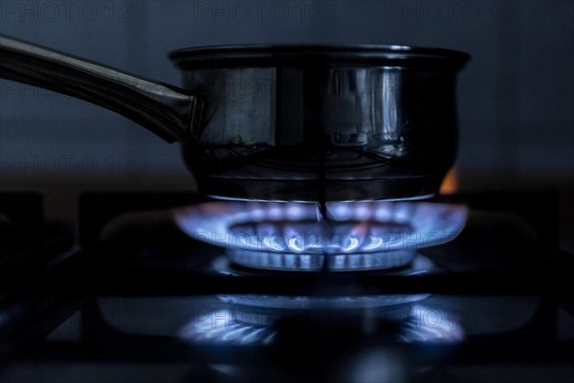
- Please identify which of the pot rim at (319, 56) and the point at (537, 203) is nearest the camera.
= pot rim at (319, 56)
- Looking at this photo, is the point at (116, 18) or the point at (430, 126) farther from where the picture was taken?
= point at (116, 18)
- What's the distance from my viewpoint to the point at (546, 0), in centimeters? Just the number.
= 81.9
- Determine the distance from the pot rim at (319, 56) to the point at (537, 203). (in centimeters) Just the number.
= 22.7
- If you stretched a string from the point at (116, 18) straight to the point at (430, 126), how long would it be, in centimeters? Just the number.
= 30.9
